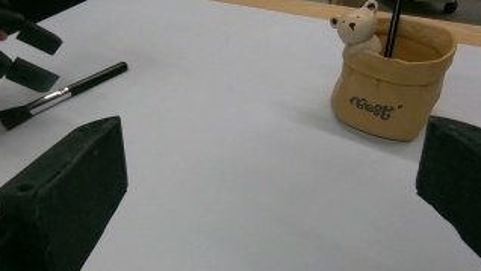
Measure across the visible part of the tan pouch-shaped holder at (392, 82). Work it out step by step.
Real size ≈ 9.9 cm
Opposite edges: (357, 130), (400, 16)
Size in pixels = √((400 - 357)² + (130 - 16)²) = 122 px
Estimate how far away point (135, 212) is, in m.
0.24
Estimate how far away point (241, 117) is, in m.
0.31
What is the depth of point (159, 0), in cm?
58.5
